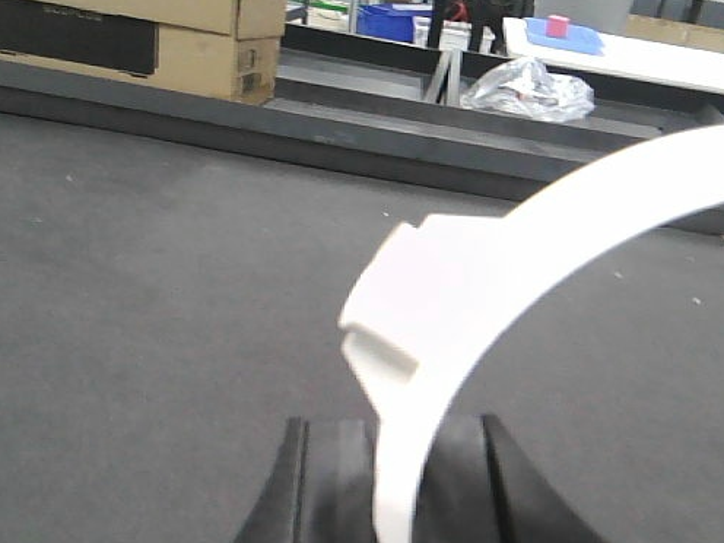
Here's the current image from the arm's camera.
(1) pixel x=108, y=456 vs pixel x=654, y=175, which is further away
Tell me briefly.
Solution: Pixel x=108, y=456 is more distant.
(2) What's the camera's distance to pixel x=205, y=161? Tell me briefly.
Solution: Somewhere near 41.2 inches.
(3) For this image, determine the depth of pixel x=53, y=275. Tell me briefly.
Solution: Its depth is about 29.2 inches.
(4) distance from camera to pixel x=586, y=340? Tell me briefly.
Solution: About 29.5 inches.
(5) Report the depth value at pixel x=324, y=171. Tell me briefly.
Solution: About 42.0 inches from the camera.
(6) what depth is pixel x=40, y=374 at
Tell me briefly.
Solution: 24.0 inches or so.
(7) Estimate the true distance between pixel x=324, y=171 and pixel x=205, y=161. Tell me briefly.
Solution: ~6.7 inches
